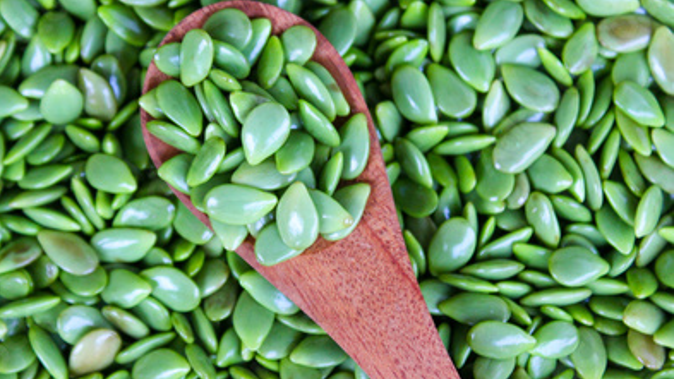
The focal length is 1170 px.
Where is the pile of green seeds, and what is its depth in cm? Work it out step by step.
Position in the image: (259, 136)
Edge pixels: (194, 30), (328, 239)
Size in pixels = sqrt((328 - 194)^2 + (239 - 30)^2) = 248 px
Physical size ≈ 3.3 cm
Depth = focal length * physical size / size in pixels = 1170 * 3.3 / 248 = 15.6 cm
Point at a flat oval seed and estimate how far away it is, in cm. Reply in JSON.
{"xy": [239, 203], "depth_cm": 15.1}
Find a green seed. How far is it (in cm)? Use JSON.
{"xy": [264, 132], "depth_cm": 15.0}
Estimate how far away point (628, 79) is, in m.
0.17
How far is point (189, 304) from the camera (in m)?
0.16
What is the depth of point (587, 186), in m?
0.16
